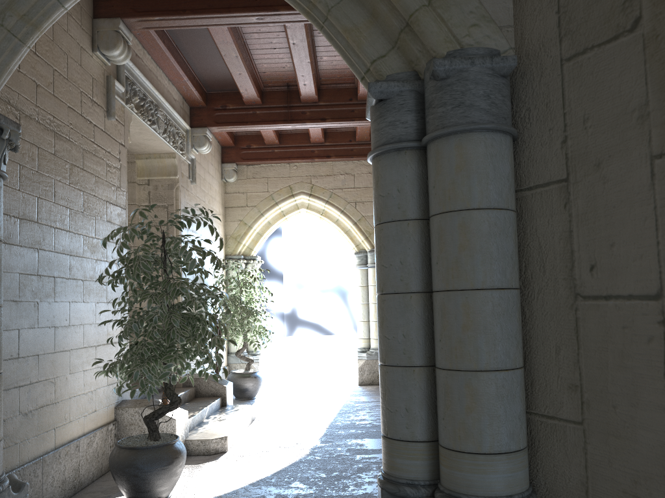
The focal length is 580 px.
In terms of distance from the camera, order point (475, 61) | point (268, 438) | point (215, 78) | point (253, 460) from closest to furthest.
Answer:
point (475, 61), point (253, 460), point (268, 438), point (215, 78)

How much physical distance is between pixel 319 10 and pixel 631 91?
3.37 ft

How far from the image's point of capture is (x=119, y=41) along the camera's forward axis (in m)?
3.72

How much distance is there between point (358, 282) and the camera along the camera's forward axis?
25.2 ft

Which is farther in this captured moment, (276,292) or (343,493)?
(276,292)

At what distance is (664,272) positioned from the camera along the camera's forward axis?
1.37m

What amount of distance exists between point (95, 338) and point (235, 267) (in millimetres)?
3338

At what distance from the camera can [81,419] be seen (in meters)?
3.40

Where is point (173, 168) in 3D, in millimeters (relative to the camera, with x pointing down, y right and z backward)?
(-1034, -1532, -5527)

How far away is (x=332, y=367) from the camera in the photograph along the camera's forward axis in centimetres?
975

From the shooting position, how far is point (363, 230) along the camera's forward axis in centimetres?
753

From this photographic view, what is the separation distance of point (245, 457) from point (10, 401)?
1702 millimetres

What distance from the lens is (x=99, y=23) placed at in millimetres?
3720

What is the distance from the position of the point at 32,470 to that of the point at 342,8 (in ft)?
8.40

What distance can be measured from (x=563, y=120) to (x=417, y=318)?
71 centimetres

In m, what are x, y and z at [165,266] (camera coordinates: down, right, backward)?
(-0.05, -0.94, -3.23)

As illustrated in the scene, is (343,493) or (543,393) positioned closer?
(543,393)

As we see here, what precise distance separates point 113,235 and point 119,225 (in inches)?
35.0

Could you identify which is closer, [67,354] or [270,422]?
[67,354]

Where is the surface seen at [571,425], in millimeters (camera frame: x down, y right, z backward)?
(418, 670, -1610)

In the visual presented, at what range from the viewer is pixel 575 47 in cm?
160

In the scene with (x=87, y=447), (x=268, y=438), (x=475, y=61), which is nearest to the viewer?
(x=475, y=61)

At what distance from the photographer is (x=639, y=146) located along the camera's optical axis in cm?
142
